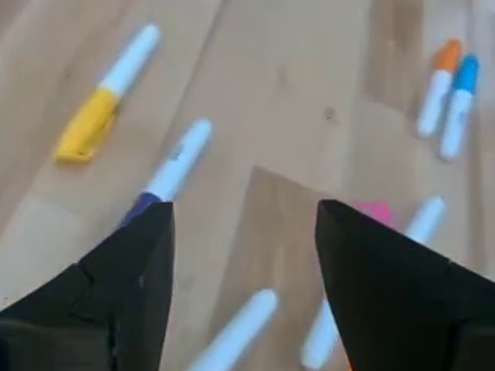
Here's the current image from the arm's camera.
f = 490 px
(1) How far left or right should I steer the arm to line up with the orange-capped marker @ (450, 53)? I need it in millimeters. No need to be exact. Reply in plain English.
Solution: The TCP must translate sideways to align with the orange-capped marker @ (450, 53), by 148mm to the right.
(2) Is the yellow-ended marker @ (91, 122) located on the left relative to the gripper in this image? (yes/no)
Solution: Yes
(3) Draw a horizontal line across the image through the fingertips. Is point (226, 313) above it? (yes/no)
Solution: No.
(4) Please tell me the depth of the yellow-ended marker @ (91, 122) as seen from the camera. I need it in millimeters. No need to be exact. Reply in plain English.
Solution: The distance between the camera and the yellow-ended marker @ (91, 122) comes out to 210mm.
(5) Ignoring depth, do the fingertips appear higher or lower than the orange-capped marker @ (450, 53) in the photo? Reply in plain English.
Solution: In the photo, the fingertips appear lower than the orange-capped marker @ (450, 53).
